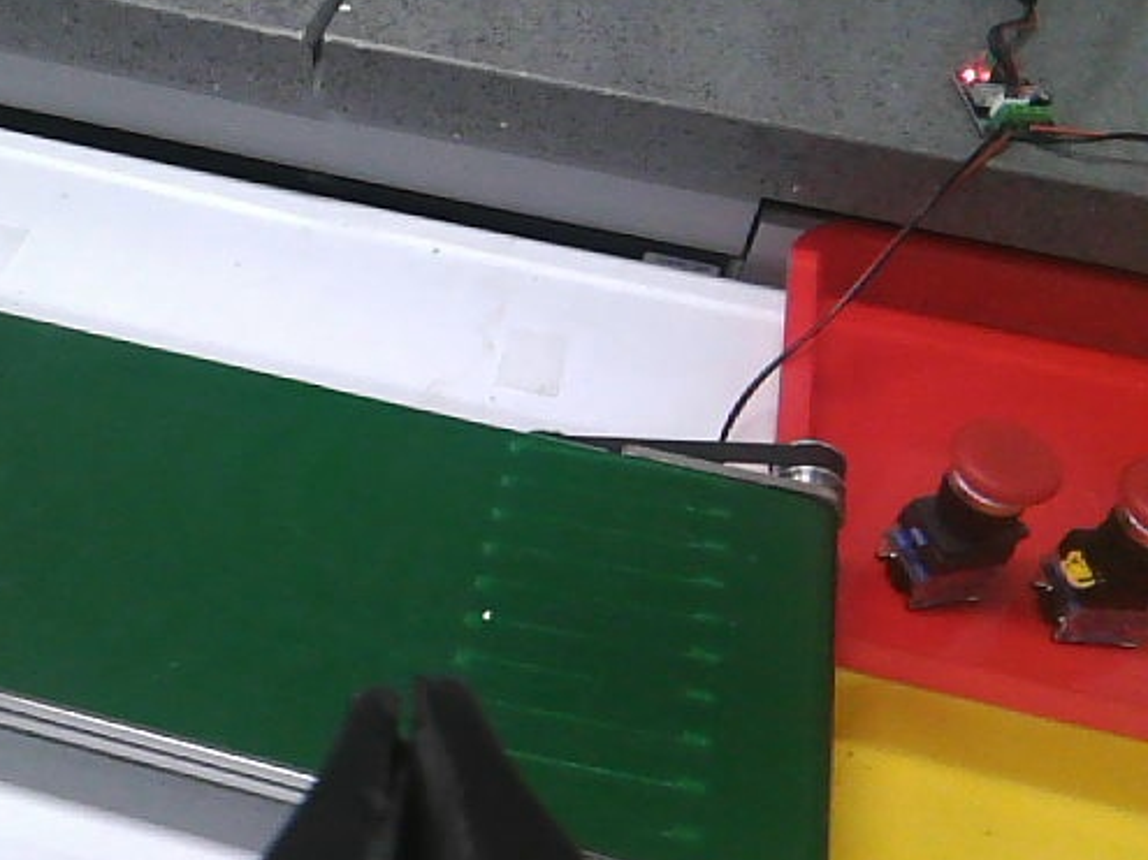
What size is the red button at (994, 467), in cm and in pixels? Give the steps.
Physical span ≈ 3.6 cm
Opposite edges: (952, 467), (1061, 467)
Span in pixels = 1061 − 952 = 109 px
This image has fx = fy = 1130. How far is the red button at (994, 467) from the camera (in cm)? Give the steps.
Distance from the camera = focal length × physical span ÷ span in pixels = 1130 × 3.6 ÷ 109 = 37.3 cm
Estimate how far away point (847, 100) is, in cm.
51.0
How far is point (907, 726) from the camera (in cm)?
40.3
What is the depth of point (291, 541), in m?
0.381
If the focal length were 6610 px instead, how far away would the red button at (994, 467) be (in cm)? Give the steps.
Distance from the camera = focal length × physical span ÷ span in pixels = 6610 × 3.6 ÷ 109 = 218.3 cm
